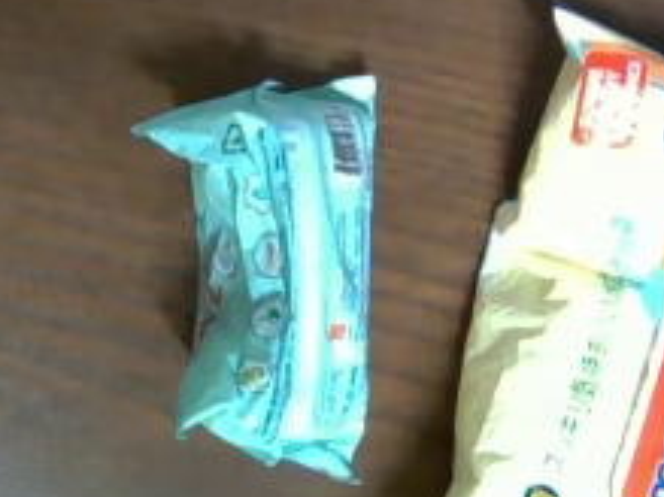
the point at (x=441, y=495) depth from viewpoint:
13.4 inches.
depth to the point at (x=156, y=353):
12.4 inches.
the point at (x=632, y=419) depth from viewpoint:
12.1 inches.
distance from camera to the point at (x=353, y=250):
11.8 inches.
3D distance between the point at (x=395, y=486) and the point at (x=441, y=495):
0.6 inches.
the point at (x=395, y=486) observed depth:
13.2 inches.
depth of the point at (x=453, y=456):
13.4 inches.
the point at (x=53, y=380) z-depth:
12.0 inches.
